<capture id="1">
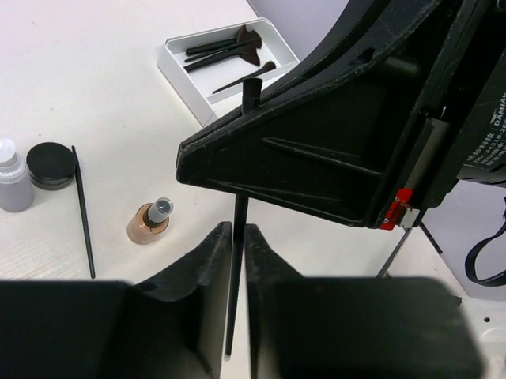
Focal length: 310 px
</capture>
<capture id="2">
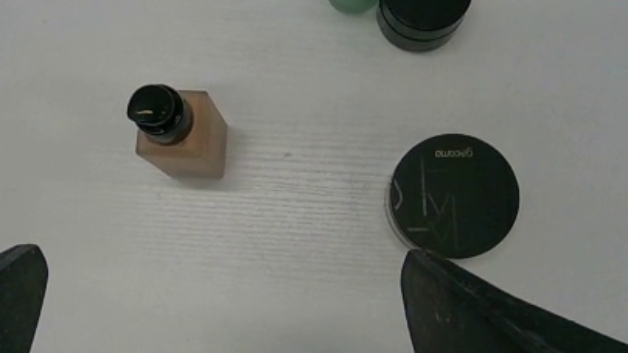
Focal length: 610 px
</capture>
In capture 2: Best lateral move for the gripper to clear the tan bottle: right.
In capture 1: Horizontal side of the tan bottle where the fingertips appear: right
